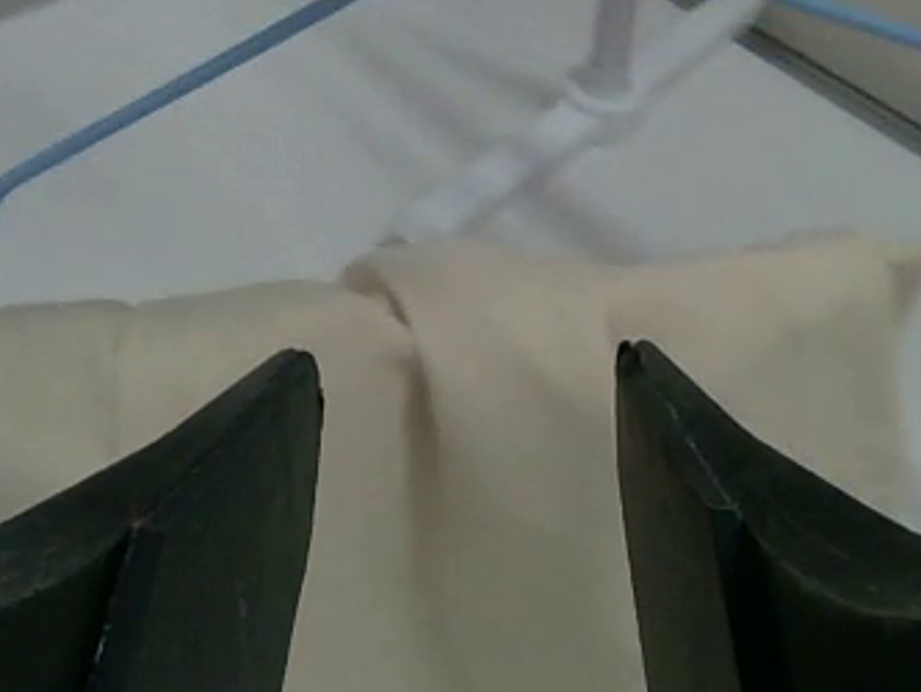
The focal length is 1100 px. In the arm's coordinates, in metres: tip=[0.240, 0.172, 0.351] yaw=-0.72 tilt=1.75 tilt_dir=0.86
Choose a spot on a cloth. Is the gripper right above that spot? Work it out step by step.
Cloth: at (466, 657)
Where the gripper would land: below the image
Offset right in the image: about -0.005 m
Offset up in the image: about 0.069 m
Image right, in the arm's axes = (cos(yaw), sin(yaw)) = (cos(-0.72), sin(-0.72)) = (0.752, -0.659)
Image up, in the arm's axes = (-sin(yaw), cos(yaw)) = (0.659, 0.752)
Move = offset right * image right + offset up * image up = -0.005 * (0.752, -0.659) + 0.069 * (0.659, 0.752) = (0.042, 0.055) m
Goal = tip + move = (0.240, 0.172) + (0.042, 0.055) = (0.282, 0.227) m
Distance to move = sqrt(0.042^2 + 0.055^2) = 0.069 m
Lined up (within 0.02 m)? 0.069 >= 0.02, so no
